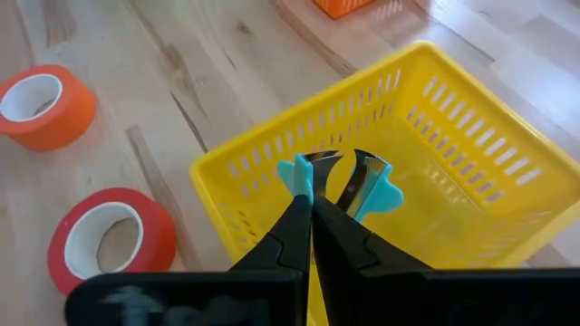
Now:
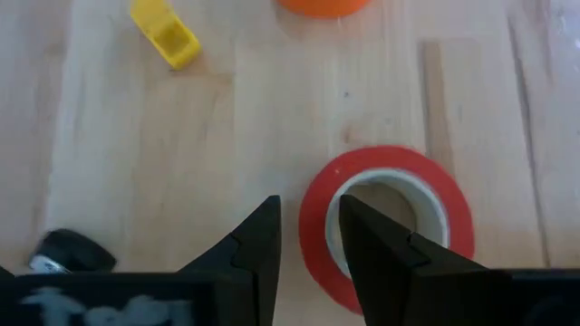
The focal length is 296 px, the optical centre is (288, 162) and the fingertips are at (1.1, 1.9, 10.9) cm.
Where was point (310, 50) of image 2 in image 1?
[59, 167]
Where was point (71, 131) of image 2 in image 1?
out of view
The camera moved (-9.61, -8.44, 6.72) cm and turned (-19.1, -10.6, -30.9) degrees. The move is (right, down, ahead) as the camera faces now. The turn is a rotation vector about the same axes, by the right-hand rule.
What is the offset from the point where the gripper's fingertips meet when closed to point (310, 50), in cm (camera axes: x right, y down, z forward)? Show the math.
In image 1: (59, 167)
Lens distortion: small
Corrected for the turn = (59, 167) rotated by (19.1, 10.6, 30.9) degrees = (169, -33)
Disparity in x = 169 − 310 = -141 px
Pixels from centre = 169 − 288 = -119 px
Depth = (focal length × move right − pixels from centre × move ahead) ÷ disparity = (296 × (-9.61) − (-119) × 6.72) ÷ (-141) = (-2844.56 − (-799.68)) ÷ (-141) = -2044.88 ÷ (-141) = 14.5 cm
Right of the camera = (x − centre x) × depth ÷ focal length = (310 − 288) × 14.5 ÷ 296 = 1.1 cm
Down from the camera = (y − centre y) × depth ÷ focal length = (50 − 162) × 14.5 ÷ 296 = -5.5 cm
Offset = (right, down, depth) − fingertips = (1.1, -5.5, 14.5) − (1.1, 1.9, 10.9) = (0.0, -7.4, 3.6) cm
If I closed now, would that point be between the fingertips? no
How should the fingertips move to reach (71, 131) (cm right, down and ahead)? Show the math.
In image 1: out of view, so can't triangulate
Depth by eye ≈ 14.4 cm
Right of the camera = (x − centre x) × depth ÷ focal length = (71 − 288) × 14.4 ÷ 296 = -10.6 cm
Down from the camera = (y − centre y) × depth ÷ focal length = (131 − 162) × 14.4 ÷ 296 = -1.5 cm
Offset = (right, down, depth) − fingertips = (-10.6, -1.5, 14.4) − (1.1, 1.9, 10.9) = (-11.7, -3.4, 3.5) cm
If I closed now, would that point be between the fingertips? no
